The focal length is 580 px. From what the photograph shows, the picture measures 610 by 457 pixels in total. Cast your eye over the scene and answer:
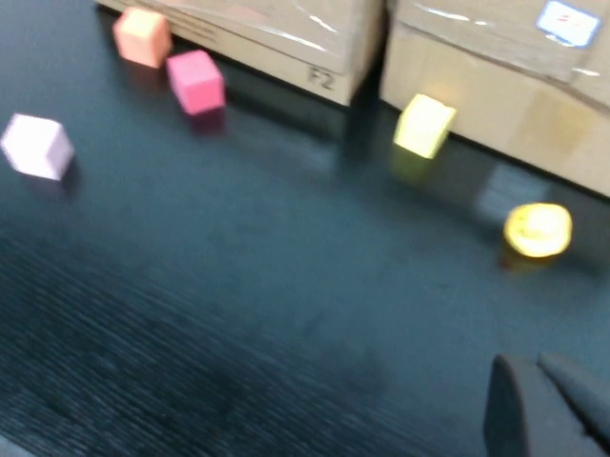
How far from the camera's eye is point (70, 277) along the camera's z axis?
17.93 inches

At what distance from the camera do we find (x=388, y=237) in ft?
1.62

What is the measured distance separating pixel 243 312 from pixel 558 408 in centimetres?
36.9

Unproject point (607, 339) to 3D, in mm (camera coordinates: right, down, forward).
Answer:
(237, 76, 453)

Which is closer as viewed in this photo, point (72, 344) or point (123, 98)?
point (72, 344)

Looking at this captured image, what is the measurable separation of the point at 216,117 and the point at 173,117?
0.131ft

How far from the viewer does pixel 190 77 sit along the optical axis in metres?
0.54

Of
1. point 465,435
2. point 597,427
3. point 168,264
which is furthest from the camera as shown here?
point 168,264

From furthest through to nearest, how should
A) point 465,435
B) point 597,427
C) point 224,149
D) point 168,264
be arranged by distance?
point 224,149 → point 168,264 → point 465,435 → point 597,427

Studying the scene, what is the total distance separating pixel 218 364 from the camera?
1.399 feet

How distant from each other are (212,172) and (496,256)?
256 millimetres

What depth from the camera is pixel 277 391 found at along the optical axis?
0.42 metres

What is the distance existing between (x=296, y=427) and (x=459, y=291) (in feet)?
0.56

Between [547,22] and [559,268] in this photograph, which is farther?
[559,268]

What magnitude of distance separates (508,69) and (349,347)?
25.9cm

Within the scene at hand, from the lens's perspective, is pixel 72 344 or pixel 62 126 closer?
pixel 72 344

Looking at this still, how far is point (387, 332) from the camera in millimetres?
447

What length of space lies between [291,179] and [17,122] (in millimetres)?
236

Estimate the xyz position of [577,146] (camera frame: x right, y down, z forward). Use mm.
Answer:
(235, -82, 499)

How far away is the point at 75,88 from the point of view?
0.56 meters

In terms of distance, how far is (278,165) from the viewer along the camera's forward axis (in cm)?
52.6

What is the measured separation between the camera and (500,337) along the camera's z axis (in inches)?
17.69

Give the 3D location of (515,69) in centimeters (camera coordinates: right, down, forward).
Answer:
(17.0, -13.9, 46.9)
